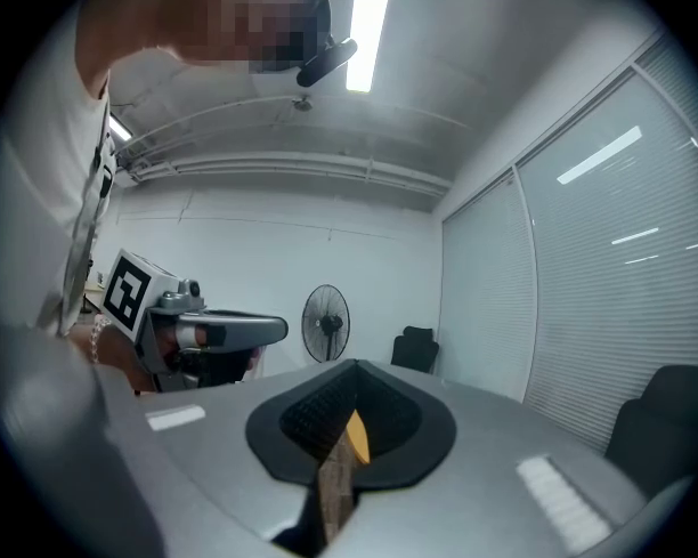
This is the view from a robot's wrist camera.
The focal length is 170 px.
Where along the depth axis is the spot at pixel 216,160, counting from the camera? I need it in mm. 1693 mm
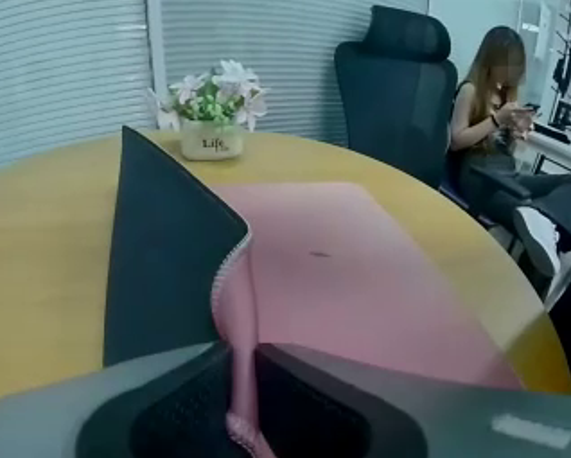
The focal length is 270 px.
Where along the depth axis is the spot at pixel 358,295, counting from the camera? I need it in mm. 253 mm
